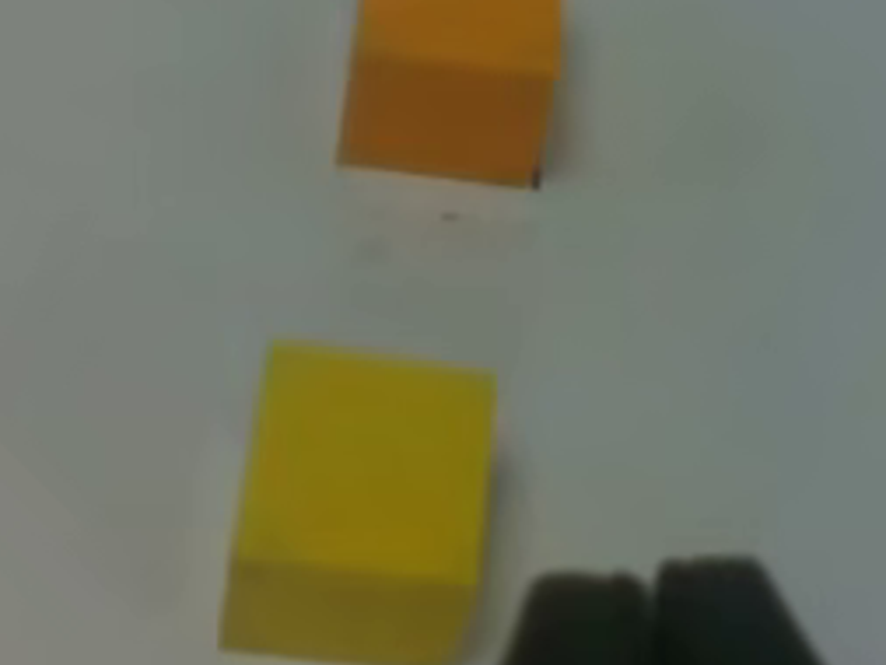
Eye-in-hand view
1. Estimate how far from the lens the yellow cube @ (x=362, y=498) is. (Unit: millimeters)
358 millimeters.
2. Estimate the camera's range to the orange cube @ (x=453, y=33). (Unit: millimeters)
417 millimeters.
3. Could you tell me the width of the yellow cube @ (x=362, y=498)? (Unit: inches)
1.6 inches.
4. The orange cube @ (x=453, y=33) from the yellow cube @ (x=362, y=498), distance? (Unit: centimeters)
10.2 centimeters.
